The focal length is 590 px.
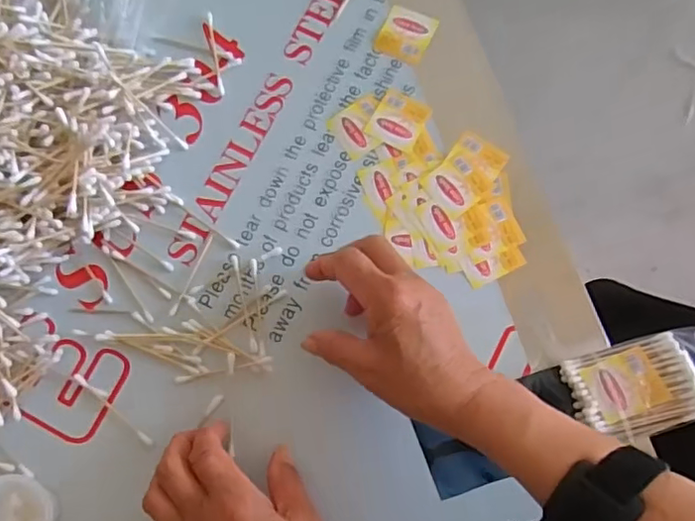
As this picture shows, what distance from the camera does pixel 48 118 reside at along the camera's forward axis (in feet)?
1.360

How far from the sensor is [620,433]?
37.7 centimetres

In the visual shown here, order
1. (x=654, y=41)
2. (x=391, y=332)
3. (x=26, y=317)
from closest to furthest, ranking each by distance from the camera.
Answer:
1. (x=391, y=332)
2. (x=26, y=317)
3. (x=654, y=41)

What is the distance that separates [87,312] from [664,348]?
400 millimetres

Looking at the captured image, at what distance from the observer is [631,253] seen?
883 millimetres

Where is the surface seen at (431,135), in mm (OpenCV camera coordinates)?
(63, -93, 454)

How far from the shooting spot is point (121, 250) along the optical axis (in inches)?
16.98

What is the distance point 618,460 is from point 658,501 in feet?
0.085

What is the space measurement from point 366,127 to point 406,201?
2.65 inches

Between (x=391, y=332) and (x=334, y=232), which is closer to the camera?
(x=391, y=332)

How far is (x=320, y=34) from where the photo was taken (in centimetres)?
48.2

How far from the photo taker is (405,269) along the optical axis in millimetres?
358

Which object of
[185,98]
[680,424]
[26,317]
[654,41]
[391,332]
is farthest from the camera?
[654,41]

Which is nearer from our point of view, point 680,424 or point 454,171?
point 680,424

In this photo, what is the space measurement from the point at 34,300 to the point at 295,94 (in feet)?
0.821

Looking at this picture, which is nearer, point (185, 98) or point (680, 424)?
point (680, 424)

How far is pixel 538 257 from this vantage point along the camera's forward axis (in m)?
0.428

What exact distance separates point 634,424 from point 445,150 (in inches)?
9.10

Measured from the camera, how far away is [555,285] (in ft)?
1.382

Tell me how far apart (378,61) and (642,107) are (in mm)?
625

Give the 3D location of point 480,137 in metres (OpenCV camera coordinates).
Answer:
(0.099, -0.091, 0.451)

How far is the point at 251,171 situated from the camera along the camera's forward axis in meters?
0.450

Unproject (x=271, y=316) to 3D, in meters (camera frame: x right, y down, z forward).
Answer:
(-0.055, 0.041, 0.417)
